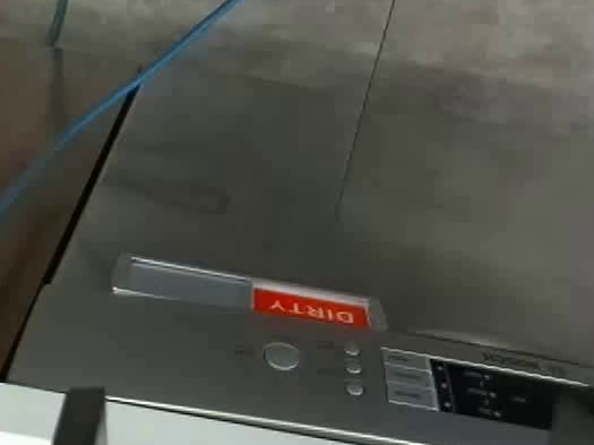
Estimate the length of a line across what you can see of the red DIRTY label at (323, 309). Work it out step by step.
Real size ≈ 7.8 cm
Endpoints: (253, 298), (368, 317)
Size in the image = √((368 - 253)² + (317 - 298)²) = 117 px
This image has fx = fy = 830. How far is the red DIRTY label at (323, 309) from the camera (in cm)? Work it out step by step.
Depth = focal length × real size / size in the image = 830 × 7.8 / 117 = 55.3 cm
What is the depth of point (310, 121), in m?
0.94
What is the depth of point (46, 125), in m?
0.82
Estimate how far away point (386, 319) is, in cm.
56.1
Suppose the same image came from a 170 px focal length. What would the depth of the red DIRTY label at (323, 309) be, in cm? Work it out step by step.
Depth = focal length × real size / size in the image = 170 × 7.8 / 117 = 11.3 cm
